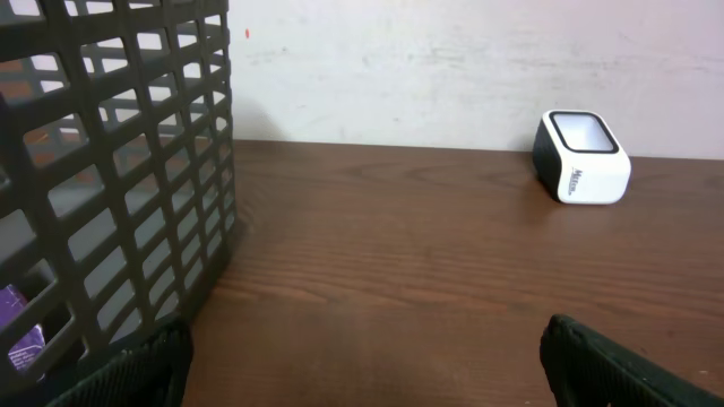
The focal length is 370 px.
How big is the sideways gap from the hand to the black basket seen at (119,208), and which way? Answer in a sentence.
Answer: Measured left/right from the fingertips, the black basket seen at (119,208) sits 0.125 meters left.
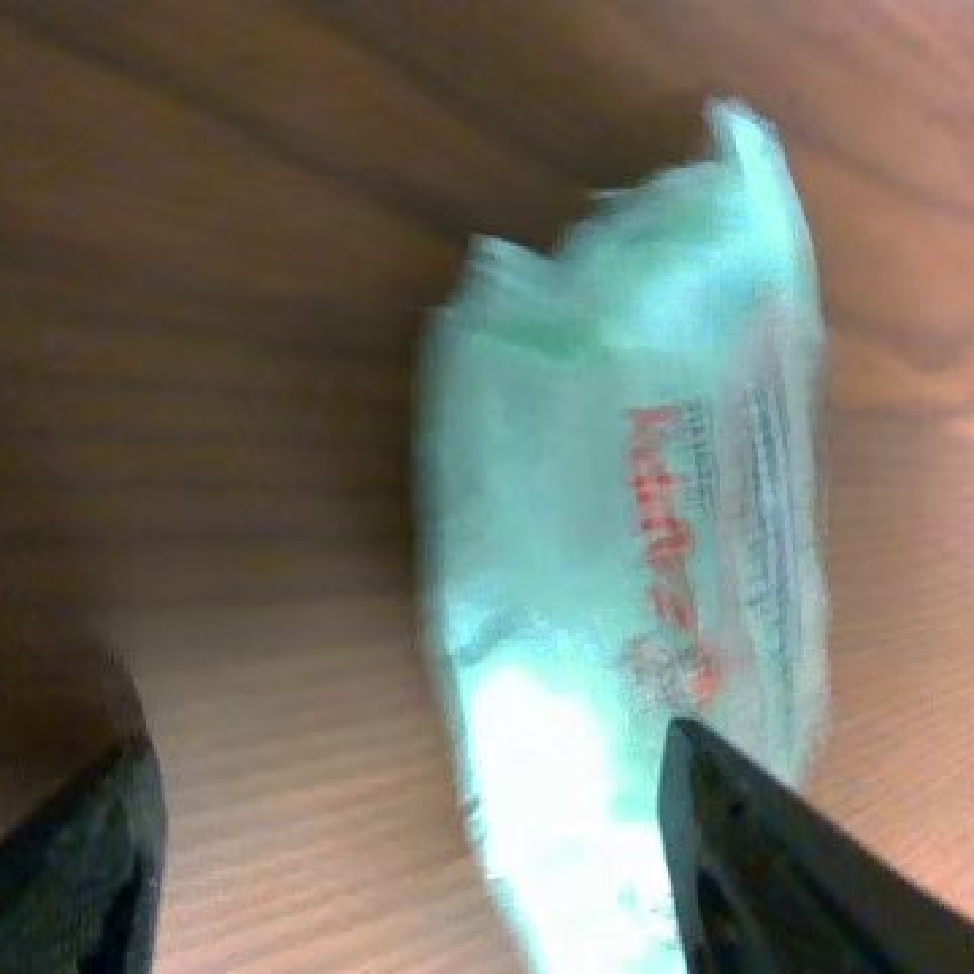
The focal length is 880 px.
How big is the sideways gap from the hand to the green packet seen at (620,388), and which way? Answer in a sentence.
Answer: Measured left/right from the fingertips, the green packet seen at (620,388) sits 0.031 meters right.
